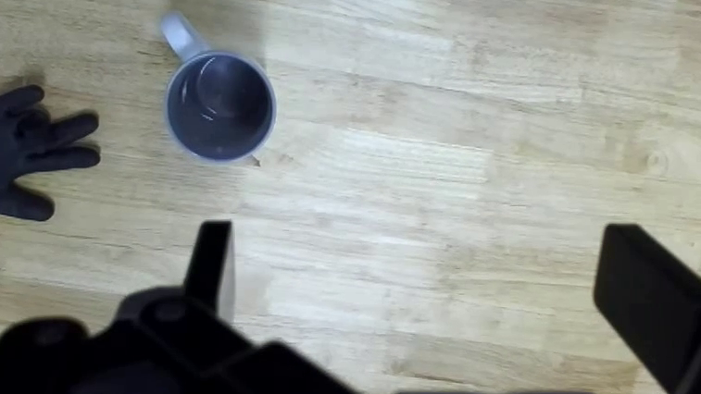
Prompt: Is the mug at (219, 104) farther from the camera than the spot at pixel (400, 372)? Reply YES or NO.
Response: NO

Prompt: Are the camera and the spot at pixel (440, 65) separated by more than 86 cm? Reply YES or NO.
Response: NO

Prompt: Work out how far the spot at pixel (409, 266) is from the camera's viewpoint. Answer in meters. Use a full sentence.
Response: Relative to the camera, the spot at pixel (409, 266) sits at a depth of 0.692 m.

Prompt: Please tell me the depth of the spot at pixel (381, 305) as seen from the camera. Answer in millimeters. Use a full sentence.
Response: The distance between the lens and the spot at pixel (381, 305) is 702 mm.

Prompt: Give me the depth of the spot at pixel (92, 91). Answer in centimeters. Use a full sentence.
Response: The z-distance from the camera to the spot at pixel (92, 91) is 59.8 cm.

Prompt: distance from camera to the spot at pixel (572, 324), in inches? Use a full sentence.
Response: The estimated depth of the spot at pixel (572, 324) from the camera is 28.9 in.

